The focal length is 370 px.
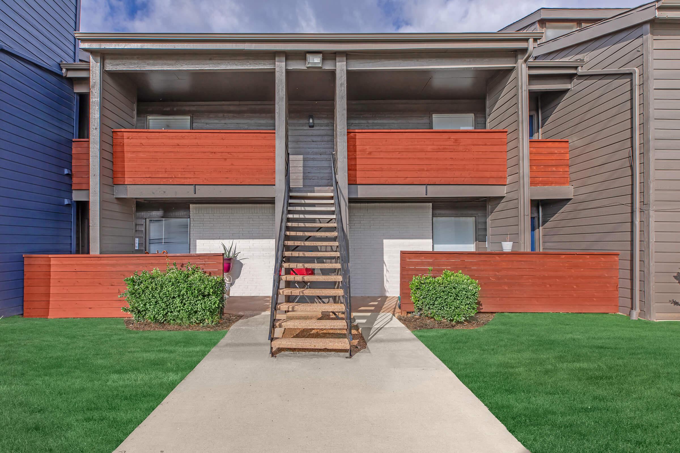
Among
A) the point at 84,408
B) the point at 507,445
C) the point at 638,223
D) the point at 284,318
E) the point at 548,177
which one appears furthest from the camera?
the point at 548,177

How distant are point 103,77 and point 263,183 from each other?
164 inches

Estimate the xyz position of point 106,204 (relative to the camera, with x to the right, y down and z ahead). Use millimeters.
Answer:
(-5059, -481, 8102)

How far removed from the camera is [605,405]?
138 inches

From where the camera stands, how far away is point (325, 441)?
9.57 ft

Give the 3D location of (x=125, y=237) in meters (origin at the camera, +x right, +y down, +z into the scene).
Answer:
(-5.18, 0.28, 9.05)

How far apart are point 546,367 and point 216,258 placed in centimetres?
595

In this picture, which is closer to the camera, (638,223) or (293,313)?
(293,313)

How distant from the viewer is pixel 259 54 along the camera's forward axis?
26.3 feet

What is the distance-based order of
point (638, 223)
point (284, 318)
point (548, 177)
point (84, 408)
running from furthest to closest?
point (548, 177), point (638, 223), point (284, 318), point (84, 408)

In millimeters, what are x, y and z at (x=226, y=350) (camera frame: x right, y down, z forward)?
(-1590, 1733, 5250)

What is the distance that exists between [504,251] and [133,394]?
6.84m

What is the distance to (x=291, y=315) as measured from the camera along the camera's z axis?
6.88 metres

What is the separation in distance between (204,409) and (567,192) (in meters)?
8.71

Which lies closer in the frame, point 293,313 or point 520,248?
point 293,313

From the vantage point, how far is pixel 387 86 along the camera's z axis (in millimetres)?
9242

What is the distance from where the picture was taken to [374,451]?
2789 millimetres

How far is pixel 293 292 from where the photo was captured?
553cm

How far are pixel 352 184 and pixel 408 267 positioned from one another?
2190mm

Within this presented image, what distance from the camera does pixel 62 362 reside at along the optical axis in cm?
464

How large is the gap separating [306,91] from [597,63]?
6760 mm

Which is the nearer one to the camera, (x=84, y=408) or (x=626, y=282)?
(x=84, y=408)

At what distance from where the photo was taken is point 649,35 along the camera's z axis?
7.31m
